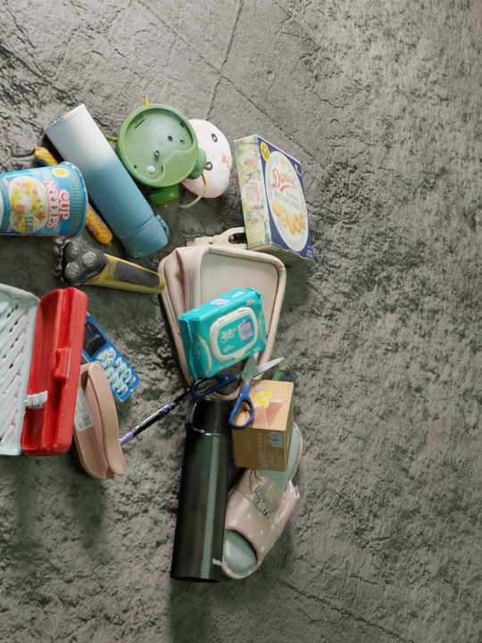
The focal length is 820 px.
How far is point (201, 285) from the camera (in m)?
1.16
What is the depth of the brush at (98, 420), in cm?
101.2
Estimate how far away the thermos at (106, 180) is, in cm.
111.2
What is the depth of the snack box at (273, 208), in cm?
133.3
